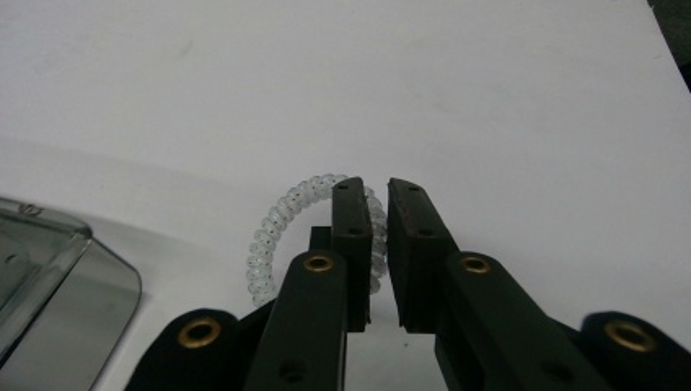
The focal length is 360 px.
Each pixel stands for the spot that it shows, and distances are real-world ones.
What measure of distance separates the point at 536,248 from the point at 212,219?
6.06 inches

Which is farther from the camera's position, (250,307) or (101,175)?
(101,175)

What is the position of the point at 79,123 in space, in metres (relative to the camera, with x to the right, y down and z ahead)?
(-0.167, -0.045, 0.221)

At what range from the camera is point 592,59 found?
229 millimetres

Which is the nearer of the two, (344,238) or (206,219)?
(344,238)

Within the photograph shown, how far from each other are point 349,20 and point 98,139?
19.0cm

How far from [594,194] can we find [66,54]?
360 millimetres

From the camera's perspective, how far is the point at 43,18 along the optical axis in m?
0.295

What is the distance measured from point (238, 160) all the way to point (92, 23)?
8.30 inches

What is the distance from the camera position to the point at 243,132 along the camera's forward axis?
0.208m

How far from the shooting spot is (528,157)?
18.8cm

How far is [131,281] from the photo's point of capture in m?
0.160

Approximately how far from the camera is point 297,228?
0.171 metres

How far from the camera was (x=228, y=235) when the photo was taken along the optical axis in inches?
6.72

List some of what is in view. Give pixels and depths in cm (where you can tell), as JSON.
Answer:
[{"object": "hair tie", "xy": [277, 224]}, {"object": "box", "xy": [56, 269], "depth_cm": 11.6}]

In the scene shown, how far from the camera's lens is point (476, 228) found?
0.544ft

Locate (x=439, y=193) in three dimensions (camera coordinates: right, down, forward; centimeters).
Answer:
(4.7, -0.1, 17.8)

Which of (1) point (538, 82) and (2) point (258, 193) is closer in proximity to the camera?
(2) point (258, 193)
